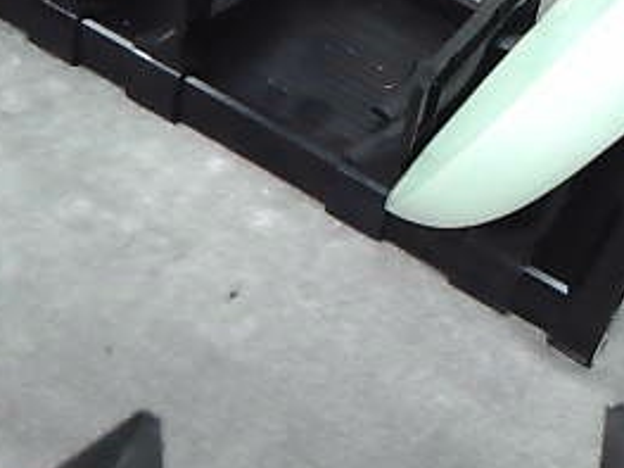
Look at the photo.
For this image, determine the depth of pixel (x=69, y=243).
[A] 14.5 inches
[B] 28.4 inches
[A] 14.5 inches
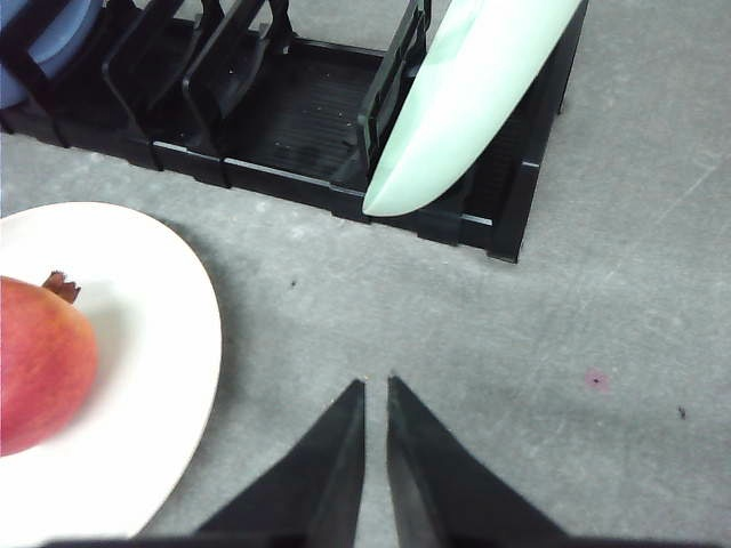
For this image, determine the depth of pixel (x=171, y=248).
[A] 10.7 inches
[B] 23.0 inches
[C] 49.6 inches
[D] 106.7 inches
[A] 10.7 inches
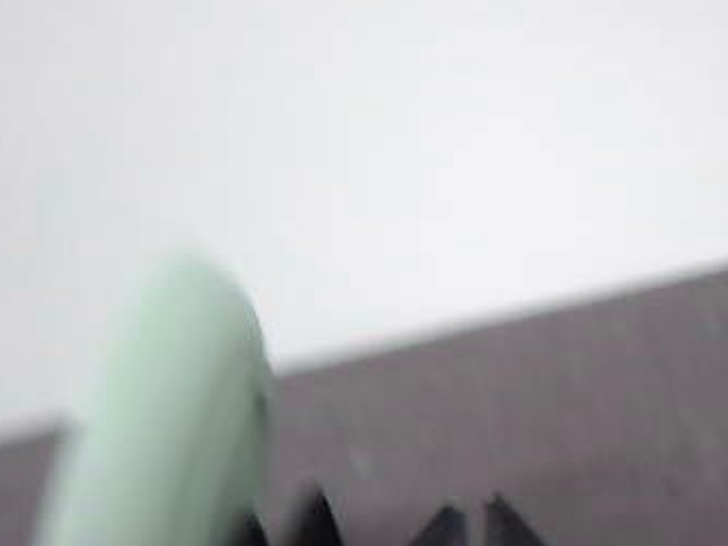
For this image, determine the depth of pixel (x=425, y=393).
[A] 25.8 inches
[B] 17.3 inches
[A] 25.8 inches
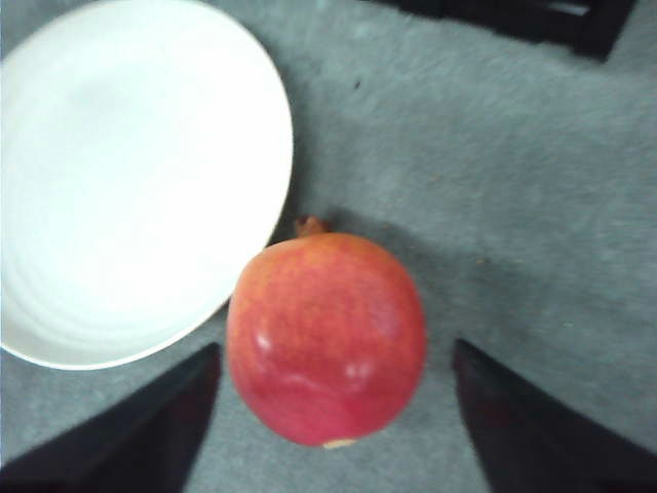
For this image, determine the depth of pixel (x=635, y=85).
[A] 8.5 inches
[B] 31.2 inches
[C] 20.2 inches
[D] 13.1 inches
[A] 8.5 inches
